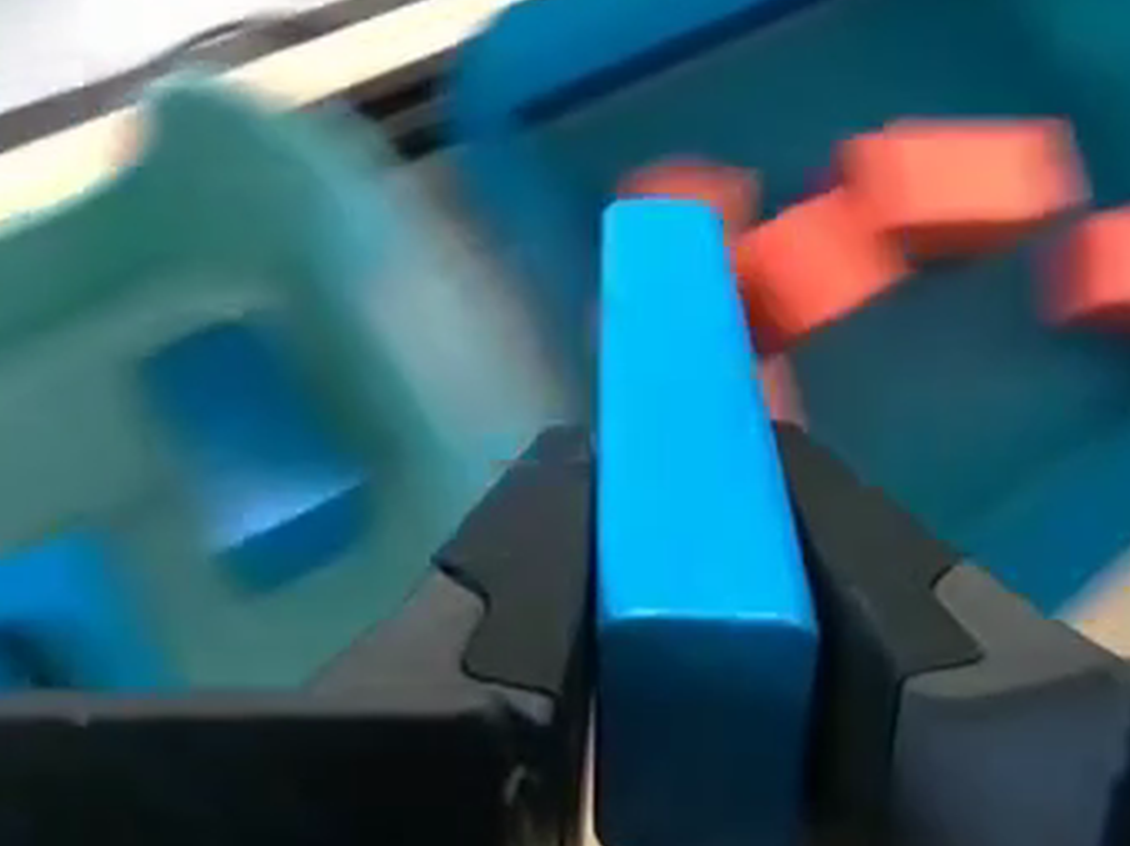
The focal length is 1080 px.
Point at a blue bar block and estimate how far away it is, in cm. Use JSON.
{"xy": [708, 607], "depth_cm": 7.1}
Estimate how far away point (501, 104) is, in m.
0.295
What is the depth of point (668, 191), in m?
0.307
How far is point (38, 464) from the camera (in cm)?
25.0
